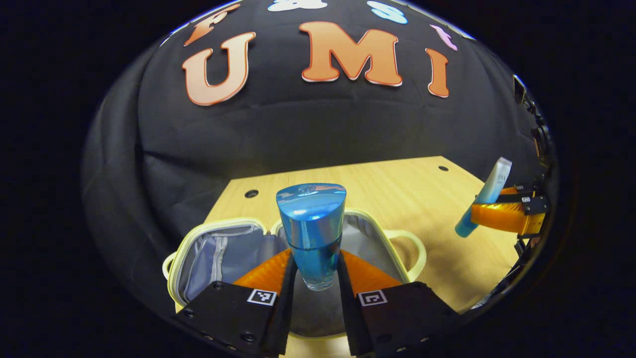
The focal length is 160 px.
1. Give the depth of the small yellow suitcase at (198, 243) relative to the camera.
I'd estimate 299 mm.
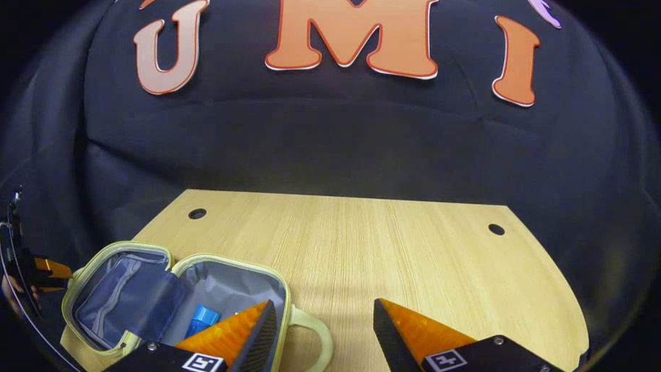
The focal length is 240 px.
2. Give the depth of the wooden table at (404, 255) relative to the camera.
I'd estimate 434 mm.
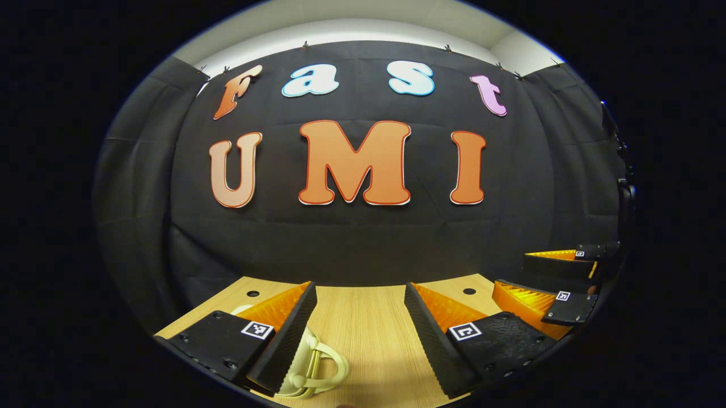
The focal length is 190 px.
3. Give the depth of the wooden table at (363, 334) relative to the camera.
I'd estimate 415 mm.
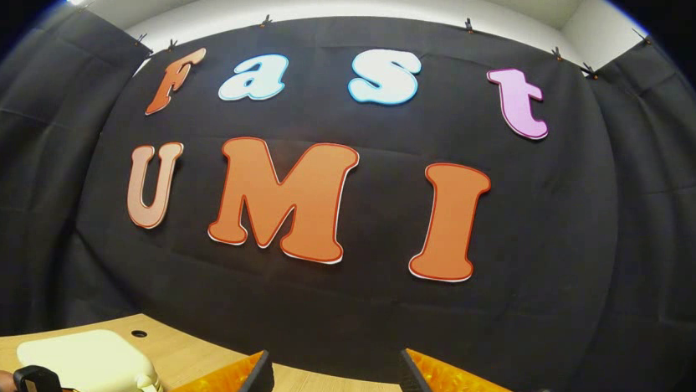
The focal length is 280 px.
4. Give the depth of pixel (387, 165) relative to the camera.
I'd estimate 579 mm.
